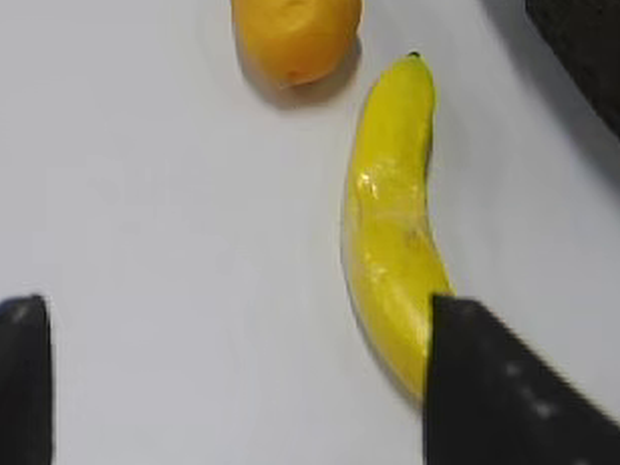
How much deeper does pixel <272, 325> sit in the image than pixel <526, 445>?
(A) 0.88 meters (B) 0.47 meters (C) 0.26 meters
C
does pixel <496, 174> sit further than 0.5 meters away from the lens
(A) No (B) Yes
A
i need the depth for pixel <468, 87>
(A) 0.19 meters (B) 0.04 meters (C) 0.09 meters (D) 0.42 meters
D
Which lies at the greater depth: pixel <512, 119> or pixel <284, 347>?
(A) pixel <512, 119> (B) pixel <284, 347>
A
